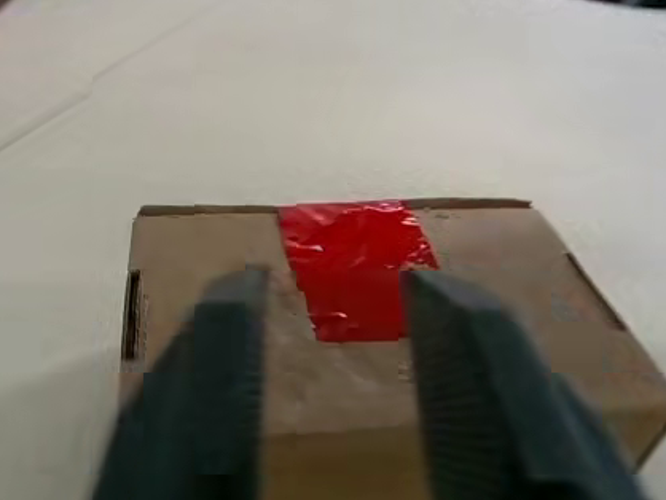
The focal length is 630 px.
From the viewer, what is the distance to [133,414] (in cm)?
6.4

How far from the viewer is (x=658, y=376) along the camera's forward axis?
6.35 inches

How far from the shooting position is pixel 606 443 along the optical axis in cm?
6.4

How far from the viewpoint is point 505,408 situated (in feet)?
0.21

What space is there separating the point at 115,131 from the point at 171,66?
0.10 m

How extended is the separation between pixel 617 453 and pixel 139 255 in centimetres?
13.9

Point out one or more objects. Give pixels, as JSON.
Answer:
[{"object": "box", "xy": [338, 403]}]

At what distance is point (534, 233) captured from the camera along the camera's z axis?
20.4 cm

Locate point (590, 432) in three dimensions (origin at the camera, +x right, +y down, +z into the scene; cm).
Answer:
(2.6, 1.8, 6.4)

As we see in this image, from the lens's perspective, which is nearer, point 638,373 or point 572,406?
point 572,406

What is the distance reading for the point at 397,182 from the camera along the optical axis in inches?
13.25

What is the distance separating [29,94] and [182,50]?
0.12 m

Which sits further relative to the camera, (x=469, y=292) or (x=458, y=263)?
(x=458, y=263)

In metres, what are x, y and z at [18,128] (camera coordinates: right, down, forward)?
(-0.180, -0.070, 0.348)

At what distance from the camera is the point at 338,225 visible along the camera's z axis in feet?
0.64

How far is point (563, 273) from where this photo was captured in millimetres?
189

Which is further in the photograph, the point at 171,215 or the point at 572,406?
the point at 171,215

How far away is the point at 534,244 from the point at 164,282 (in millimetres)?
113
